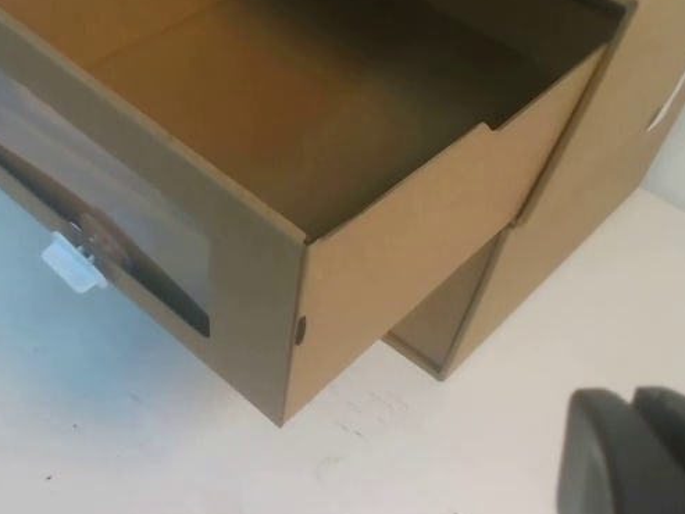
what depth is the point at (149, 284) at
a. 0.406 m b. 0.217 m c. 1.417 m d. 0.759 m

a.

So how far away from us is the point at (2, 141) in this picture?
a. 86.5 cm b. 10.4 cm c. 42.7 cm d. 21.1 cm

c.

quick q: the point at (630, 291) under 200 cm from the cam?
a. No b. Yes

b.

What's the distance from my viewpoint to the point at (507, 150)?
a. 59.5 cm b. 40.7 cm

b.

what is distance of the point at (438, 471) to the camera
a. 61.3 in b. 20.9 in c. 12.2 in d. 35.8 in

b.

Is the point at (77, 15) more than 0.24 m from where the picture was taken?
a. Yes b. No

a.

